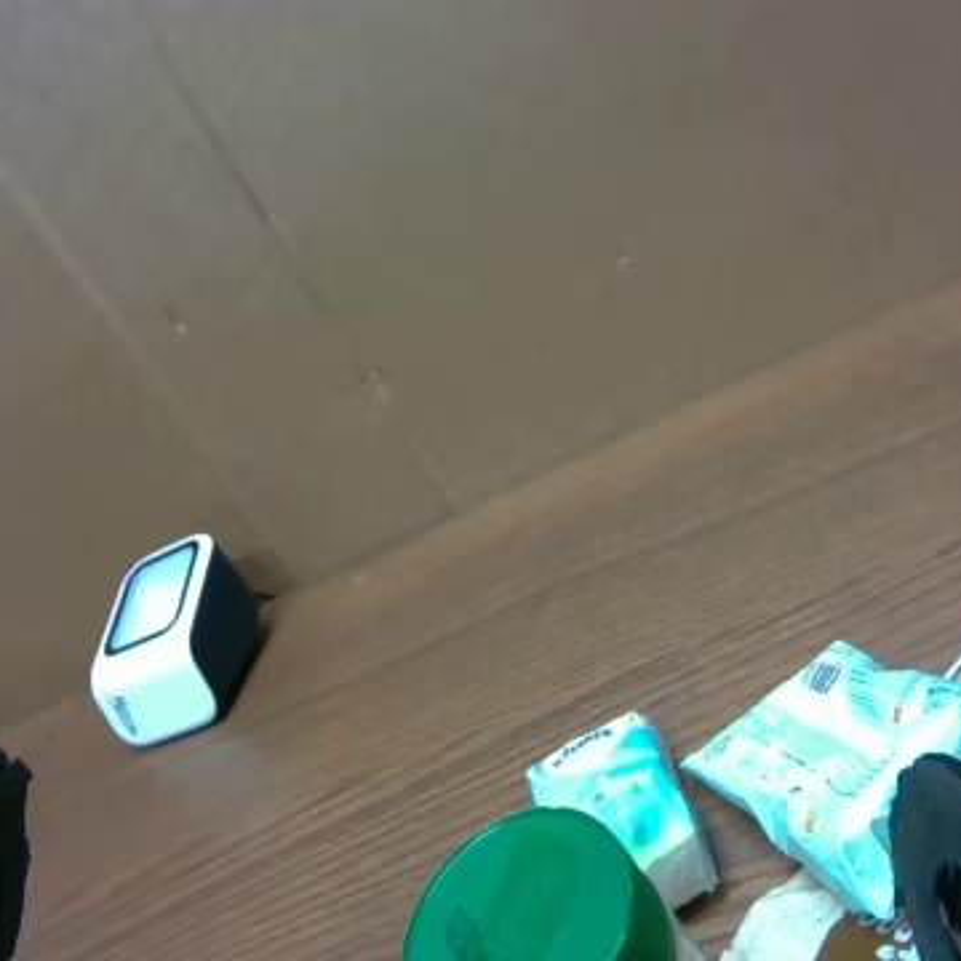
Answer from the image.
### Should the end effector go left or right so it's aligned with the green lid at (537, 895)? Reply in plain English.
Confirmed: right.

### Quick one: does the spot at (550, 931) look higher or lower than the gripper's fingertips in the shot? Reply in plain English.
The spot at (550, 931) is lower in the shot.

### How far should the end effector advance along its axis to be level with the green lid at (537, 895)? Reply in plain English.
I'd say 82 millimeters.

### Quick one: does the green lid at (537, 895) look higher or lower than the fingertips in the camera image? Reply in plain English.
In the camera image, the green lid at (537, 895) appears lower than the fingertips.

